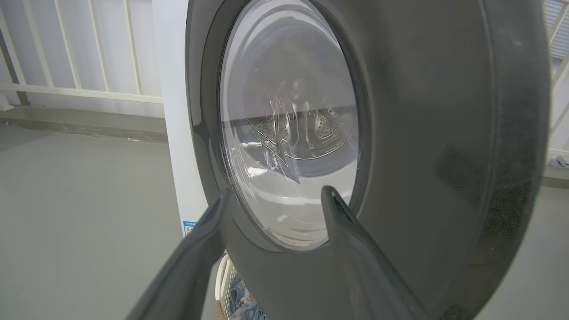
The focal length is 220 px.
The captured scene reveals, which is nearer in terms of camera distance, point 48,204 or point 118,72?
point 48,204

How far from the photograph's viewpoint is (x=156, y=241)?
2.125 ft

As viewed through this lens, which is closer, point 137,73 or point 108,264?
point 108,264

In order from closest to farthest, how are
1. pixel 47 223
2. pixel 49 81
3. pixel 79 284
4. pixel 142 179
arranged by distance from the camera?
pixel 79 284 → pixel 47 223 → pixel 142 179 → pixel 49 81

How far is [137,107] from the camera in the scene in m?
1.24

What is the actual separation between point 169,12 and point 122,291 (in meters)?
0.62

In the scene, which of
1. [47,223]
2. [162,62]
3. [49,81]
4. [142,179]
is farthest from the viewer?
[49,81]

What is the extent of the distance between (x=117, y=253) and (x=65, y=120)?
100.9cm

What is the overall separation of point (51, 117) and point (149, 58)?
66.1cm

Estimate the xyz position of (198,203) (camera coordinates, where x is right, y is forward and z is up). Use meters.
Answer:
(-0.205, 0.536, -0.116)

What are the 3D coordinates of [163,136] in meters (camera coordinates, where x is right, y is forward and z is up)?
(-0.633, 1.156, 0.103)

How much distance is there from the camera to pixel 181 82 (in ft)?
1.34

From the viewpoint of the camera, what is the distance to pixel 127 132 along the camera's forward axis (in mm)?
1144

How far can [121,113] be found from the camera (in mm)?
1261

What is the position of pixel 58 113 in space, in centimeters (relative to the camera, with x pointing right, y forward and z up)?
(-127.2, 118.4, 24.7)

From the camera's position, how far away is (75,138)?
3.748 feet

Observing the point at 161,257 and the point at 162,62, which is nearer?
the point at 162,62

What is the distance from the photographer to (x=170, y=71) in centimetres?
40.1

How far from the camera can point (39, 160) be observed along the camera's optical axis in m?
0.93

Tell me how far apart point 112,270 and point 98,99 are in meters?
1.10

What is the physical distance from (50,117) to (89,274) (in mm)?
1116

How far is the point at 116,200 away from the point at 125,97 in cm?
67.5

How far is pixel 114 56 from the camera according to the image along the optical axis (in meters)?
1.07
